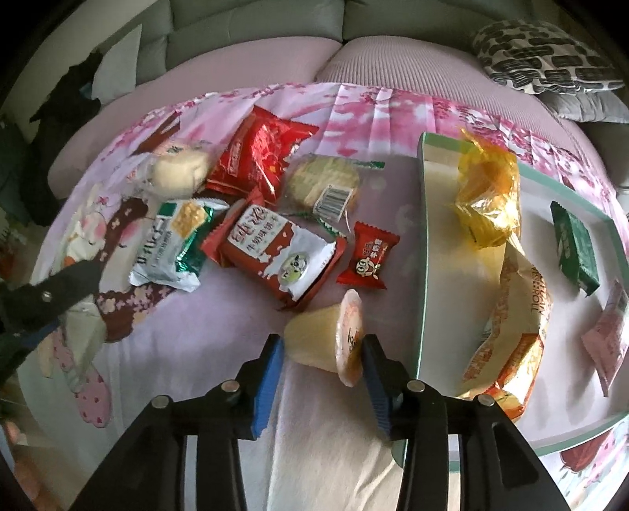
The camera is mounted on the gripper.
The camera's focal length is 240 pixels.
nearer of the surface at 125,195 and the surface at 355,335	surface at 355,335
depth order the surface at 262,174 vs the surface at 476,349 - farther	surface at 262,174
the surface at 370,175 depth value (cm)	18
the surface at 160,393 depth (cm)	13
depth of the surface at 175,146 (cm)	16
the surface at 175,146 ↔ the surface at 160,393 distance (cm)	20
